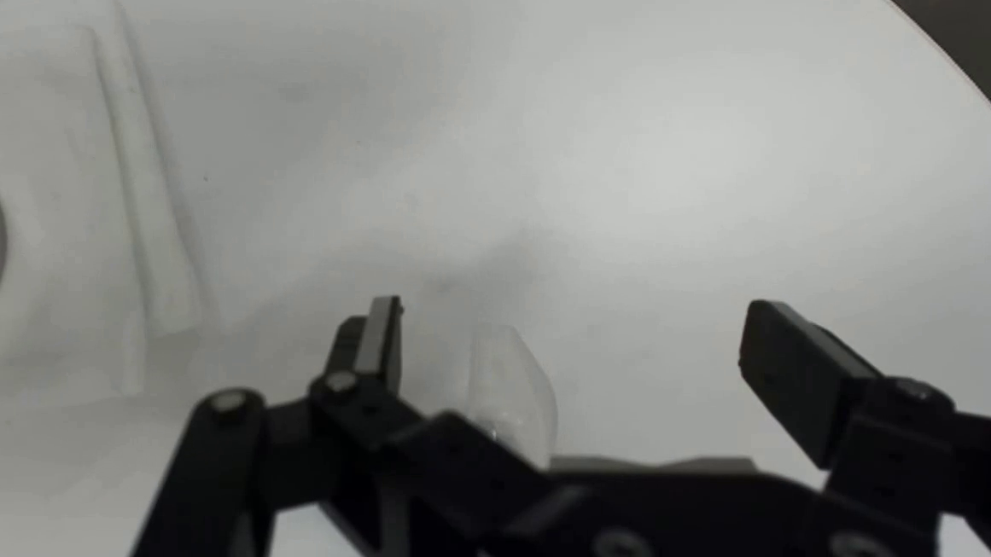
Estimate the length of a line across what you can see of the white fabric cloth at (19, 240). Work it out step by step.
Actual span ≈ 14.8 cm
Edges: (3, 36), (32, 405)
Apparent span = √((32 - 3)² + (405 - 36)²) = 370 px
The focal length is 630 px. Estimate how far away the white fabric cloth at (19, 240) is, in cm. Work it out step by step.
Depth = focal length · actual span / apparent span = 630 · 14.8 / 370 = 25.2 cm
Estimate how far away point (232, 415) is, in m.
0.104
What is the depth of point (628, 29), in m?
0.264
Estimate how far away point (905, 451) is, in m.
0.093
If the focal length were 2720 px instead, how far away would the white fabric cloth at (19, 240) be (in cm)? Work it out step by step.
Depth = focal length · actual span / apparent span = 2720 · 14.8 / 370 = 108.8 cm
